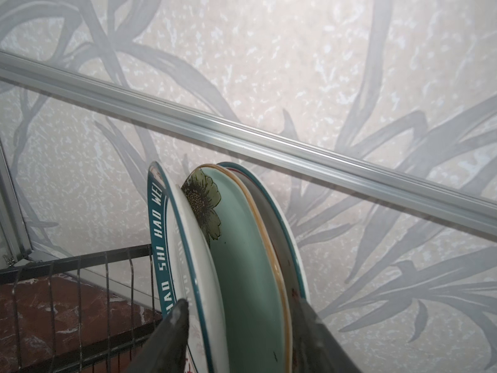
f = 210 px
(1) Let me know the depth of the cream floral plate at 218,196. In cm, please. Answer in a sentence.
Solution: The camera is 17.2 centimeters from the cream floral plate at 218,196.
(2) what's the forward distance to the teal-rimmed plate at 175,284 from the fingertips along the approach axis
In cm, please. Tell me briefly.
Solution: Looks like 10.5 centimeters.
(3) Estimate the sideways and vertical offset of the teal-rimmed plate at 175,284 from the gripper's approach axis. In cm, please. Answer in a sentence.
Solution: It's 7.5 centimeters to the left and 11.1 centimeters down in the gripper's frame.
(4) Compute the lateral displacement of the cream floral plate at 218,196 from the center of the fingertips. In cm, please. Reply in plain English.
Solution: For the cream floral plate at 218,196: 1.8 centimeters to the left.
